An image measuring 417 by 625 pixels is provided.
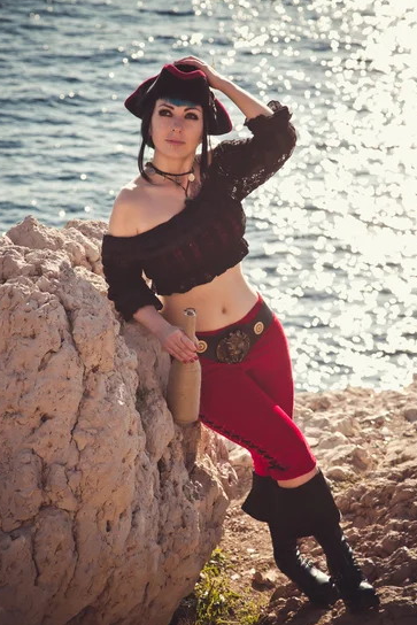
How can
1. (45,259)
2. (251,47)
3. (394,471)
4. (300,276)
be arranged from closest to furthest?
(45,259)
(394,471)
(300,276)
(251,47)

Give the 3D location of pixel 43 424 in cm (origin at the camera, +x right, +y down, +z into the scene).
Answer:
(-68, 46, 424)

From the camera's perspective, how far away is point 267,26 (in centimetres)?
1698

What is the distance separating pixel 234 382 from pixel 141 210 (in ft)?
2.95

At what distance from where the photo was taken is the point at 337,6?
17751mm

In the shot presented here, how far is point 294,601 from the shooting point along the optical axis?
5215mm

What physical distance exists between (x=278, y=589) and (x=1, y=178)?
774 cm

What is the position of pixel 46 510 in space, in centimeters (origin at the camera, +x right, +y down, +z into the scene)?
(-66, 81, 422)

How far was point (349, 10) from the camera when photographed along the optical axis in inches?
690

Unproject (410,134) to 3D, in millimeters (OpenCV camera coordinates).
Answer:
(2602, -2284, 13222)

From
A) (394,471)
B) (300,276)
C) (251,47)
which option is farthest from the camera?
(251,47)

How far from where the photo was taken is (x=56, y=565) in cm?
419

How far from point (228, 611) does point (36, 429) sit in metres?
1.67

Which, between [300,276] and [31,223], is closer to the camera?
[31,223]

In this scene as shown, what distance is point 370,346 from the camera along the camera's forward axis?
987 cm

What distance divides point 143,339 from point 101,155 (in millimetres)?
8127

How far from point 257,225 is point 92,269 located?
6.70 metres

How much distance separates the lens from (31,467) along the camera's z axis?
416 cm

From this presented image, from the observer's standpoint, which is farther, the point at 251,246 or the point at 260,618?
the point at 251,246

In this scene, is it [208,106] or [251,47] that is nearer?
[208,106]

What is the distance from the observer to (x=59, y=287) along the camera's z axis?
14.4 feet

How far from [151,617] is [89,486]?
839mm

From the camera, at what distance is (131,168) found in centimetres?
1254
